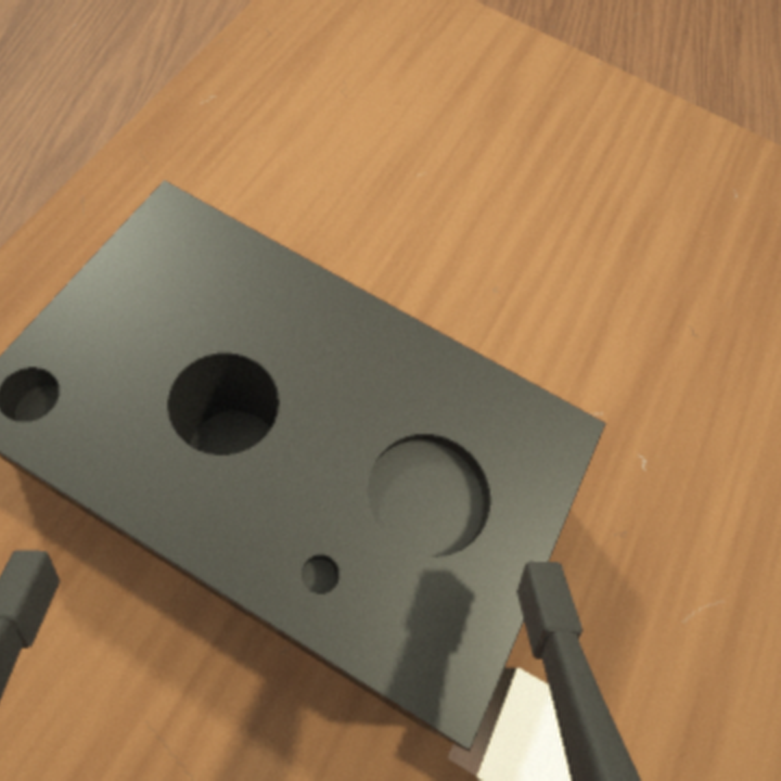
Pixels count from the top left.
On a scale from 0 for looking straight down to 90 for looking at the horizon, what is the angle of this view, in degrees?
25
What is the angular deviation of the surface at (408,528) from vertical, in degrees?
90
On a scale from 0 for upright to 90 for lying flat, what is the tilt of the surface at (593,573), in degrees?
90
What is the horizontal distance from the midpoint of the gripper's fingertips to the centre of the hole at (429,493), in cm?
4
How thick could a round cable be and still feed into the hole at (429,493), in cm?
3
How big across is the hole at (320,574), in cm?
1
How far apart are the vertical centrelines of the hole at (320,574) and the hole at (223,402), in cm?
5
